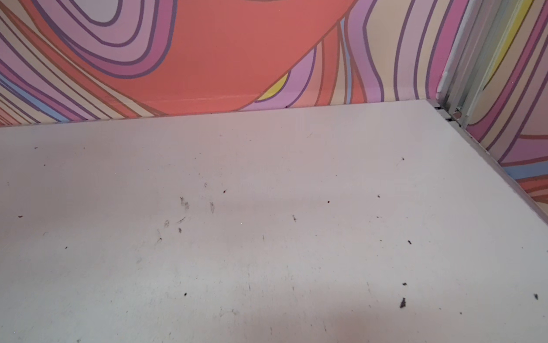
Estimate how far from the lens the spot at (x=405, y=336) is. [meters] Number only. 0.175
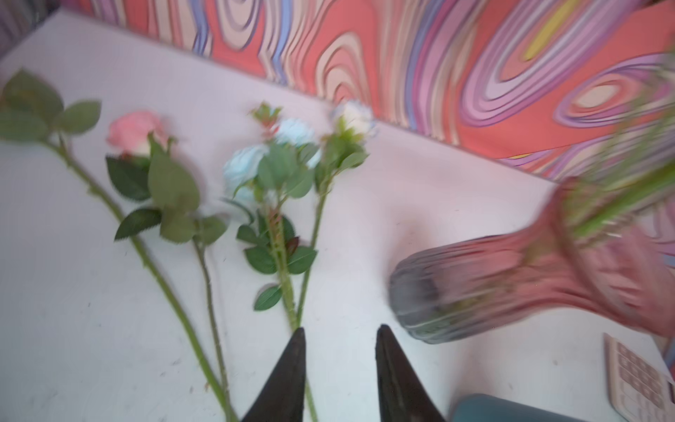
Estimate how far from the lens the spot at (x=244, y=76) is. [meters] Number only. 0.403
